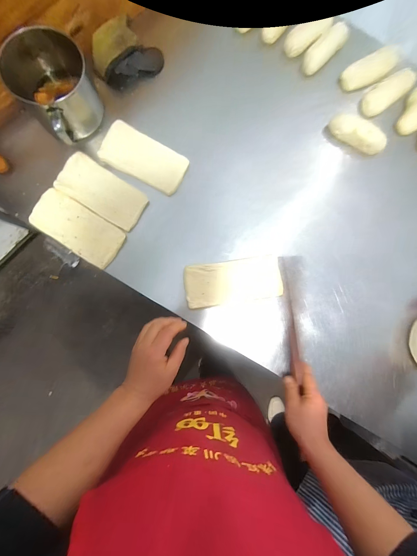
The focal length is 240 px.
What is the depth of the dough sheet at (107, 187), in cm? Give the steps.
Edge pixels: (64, 165), (141, 215)
Real span ≈ 18.8 cm
Span in the image = √((141 - 64)² + (215 - 165)²) = 92 px
Depth = focal length · real span / span in the image = 240 · 18.8 / 92 = 49.0 cm
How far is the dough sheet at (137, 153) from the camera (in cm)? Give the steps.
Edge pixels: (104, 137), (182, 181)
Real span ≈ 19.1 cm
Span in the image = √((182 - 104)² + (181 - 137)²) = 90 px
Depth = focal length · real span / span in the image = 240 · 19.1 / 90 = 50.9 cm
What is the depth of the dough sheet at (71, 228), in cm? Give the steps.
Edge pixels: (36, 203), (117, 254)
Real span ≈ 19.4 cm
Span in the image = √((117 - 36)² + (254 - 203)²) = 96 px
Depth = focal length · real span / span in the image = 240 · 19.4 / 96 = 48.5 cm
